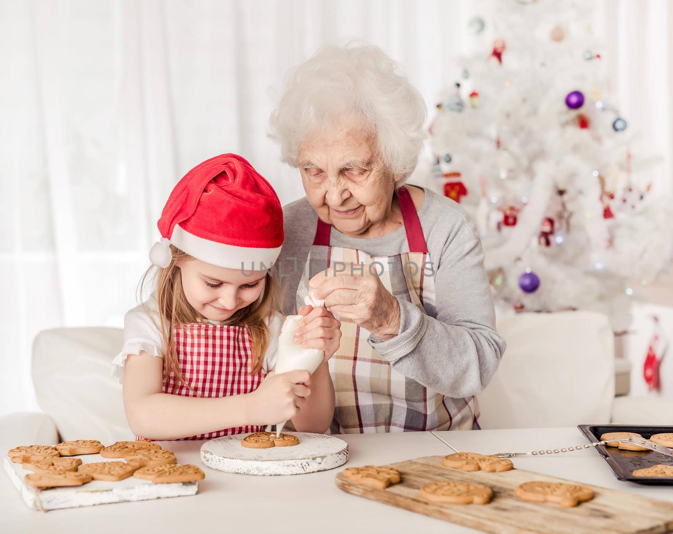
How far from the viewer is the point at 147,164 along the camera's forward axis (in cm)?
340

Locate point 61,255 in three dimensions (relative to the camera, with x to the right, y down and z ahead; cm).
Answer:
(-132, -5, 324)

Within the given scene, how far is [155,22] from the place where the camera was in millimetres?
3355

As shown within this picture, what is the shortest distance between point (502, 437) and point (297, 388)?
18.3 inches

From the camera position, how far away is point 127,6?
3279mm

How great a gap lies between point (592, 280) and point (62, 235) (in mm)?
2587

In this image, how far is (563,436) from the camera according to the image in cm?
144

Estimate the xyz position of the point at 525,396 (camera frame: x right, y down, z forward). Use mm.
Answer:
(620, 424, 2229)

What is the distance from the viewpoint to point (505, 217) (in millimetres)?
3346

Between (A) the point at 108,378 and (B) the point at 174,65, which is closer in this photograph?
(A) the point at 108,378

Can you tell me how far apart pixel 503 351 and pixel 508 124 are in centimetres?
200

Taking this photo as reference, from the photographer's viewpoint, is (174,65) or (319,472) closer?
(319,472)

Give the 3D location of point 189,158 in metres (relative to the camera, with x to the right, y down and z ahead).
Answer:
(-0.76, -0.57, 3.53)

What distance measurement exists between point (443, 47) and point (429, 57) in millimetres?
113

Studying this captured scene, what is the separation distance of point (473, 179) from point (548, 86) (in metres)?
0.61

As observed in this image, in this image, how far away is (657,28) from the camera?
4668mm

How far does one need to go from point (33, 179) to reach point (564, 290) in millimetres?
2558

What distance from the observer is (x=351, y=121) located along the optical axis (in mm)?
1614

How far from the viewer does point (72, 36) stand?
3205mm

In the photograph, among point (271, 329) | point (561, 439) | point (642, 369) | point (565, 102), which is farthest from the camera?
point (642, 369)

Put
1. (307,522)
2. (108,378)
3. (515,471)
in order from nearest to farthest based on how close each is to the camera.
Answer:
(307,522), (515,471), (108,378)

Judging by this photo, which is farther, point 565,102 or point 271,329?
point 565,102

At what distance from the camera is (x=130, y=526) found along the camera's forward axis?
919mm
